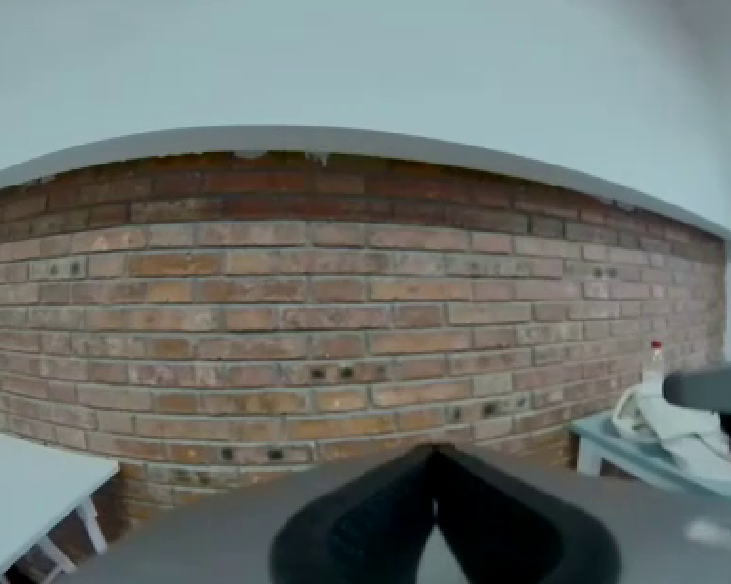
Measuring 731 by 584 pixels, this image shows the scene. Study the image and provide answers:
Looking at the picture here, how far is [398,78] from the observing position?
1.623 ft

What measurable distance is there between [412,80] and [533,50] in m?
0.379

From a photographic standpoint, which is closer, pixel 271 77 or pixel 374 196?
pixel 271 77

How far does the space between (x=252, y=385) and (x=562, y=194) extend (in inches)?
36.59

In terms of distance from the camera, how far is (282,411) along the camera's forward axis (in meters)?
0.592

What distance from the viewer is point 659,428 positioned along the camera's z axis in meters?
0.366

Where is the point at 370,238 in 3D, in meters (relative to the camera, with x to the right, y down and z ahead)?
(0.009, -0.116, 0.623)

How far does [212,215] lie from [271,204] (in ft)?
0.429

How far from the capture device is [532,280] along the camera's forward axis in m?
0.651

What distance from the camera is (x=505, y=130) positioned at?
50.9cm

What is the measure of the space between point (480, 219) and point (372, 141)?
313 mm

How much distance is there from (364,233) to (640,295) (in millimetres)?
925

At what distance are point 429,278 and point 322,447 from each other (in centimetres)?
44.8

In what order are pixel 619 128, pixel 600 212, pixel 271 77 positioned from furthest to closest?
pixel 600 212, pixel 619 128, pixel 271 77

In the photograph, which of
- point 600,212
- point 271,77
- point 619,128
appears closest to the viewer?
point 271,77

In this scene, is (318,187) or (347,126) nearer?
(347,126)

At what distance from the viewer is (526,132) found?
20.20 inches

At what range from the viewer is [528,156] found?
1.681 feet

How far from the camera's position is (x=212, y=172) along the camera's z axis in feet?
1.979

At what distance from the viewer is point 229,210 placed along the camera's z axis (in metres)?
0.604

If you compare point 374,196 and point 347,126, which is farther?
point 374,196

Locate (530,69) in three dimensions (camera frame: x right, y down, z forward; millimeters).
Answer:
(366, -551, 522)

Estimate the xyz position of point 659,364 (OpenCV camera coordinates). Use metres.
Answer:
(0.865, 0.213, 0.562)
